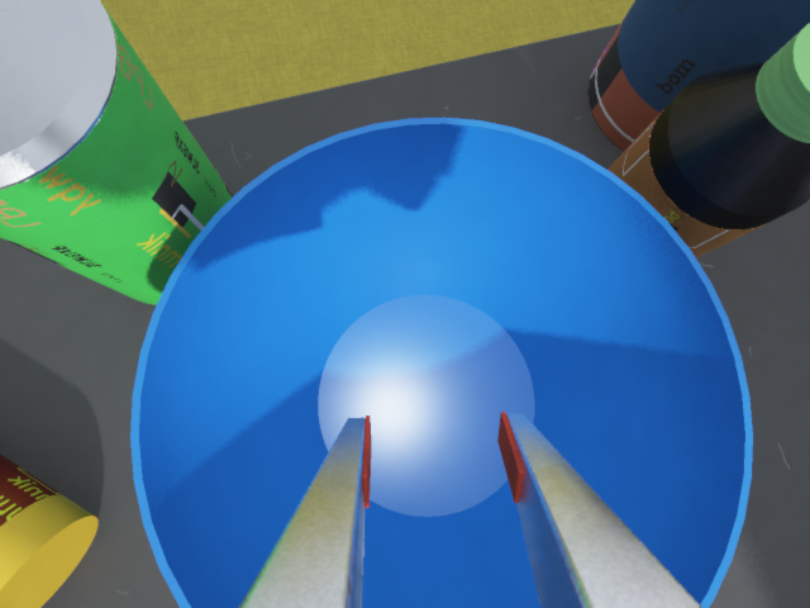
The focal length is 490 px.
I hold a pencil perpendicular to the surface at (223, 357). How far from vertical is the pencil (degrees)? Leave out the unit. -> 60
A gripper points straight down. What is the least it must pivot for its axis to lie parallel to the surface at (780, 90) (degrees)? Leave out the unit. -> 0
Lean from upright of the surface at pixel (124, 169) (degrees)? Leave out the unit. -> 0
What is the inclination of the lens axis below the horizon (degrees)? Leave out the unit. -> 77
